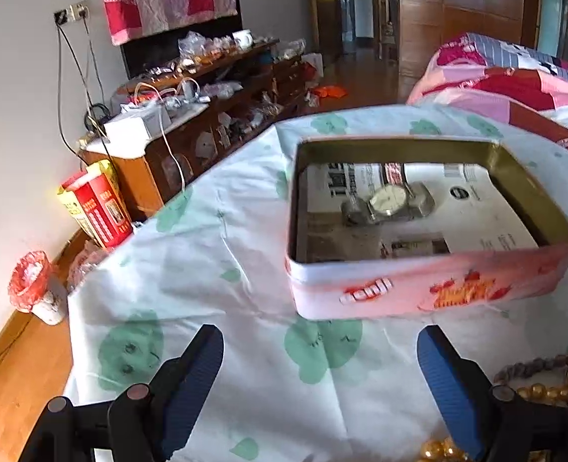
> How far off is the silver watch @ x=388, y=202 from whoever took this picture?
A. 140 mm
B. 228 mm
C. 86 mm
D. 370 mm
B.
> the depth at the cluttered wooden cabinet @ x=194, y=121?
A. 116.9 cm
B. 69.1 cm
A.
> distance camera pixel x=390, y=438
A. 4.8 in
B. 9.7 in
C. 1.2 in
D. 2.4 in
A.
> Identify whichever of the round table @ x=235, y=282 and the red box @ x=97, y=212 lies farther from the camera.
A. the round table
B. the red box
B.
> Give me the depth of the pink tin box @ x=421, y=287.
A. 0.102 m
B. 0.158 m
B.
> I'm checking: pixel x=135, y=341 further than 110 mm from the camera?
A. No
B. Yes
B.
